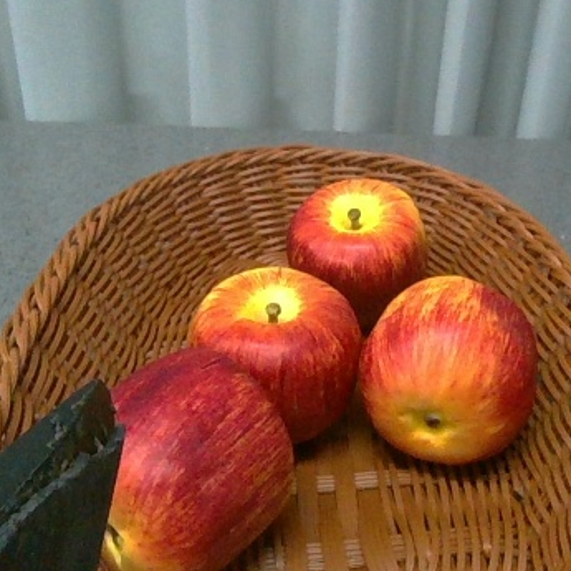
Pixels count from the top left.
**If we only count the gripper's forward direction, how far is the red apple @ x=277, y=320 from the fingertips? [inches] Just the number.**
5.0

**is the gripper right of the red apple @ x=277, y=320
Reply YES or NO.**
YES.

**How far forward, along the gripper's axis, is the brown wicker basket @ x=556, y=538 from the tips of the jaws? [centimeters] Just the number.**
6.8

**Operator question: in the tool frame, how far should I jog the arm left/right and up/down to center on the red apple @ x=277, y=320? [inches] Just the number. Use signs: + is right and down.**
-1.0, 3.1

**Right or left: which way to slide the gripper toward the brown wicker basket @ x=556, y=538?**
right

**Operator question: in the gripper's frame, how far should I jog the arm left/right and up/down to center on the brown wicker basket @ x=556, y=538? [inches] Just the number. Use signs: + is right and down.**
2.9, 5.0

